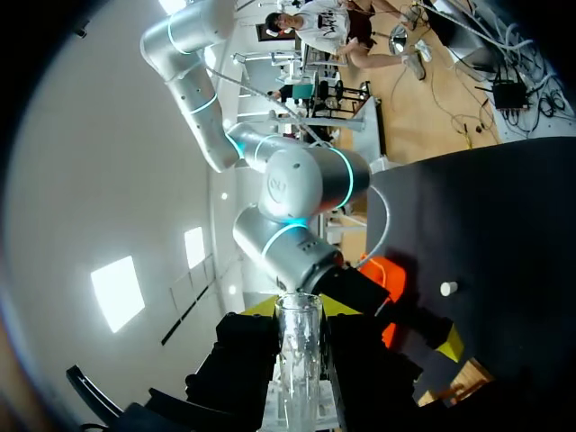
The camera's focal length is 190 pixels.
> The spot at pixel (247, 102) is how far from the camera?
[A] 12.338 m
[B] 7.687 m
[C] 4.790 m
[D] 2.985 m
C
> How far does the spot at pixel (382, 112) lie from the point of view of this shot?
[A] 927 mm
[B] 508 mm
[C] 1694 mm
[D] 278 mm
C
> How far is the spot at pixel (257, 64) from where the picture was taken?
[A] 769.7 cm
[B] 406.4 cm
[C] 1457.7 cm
B
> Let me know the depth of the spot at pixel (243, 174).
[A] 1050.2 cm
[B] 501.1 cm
B
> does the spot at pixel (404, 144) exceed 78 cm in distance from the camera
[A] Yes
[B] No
A
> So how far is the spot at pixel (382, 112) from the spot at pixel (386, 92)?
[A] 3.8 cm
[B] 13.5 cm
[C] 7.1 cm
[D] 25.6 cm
D
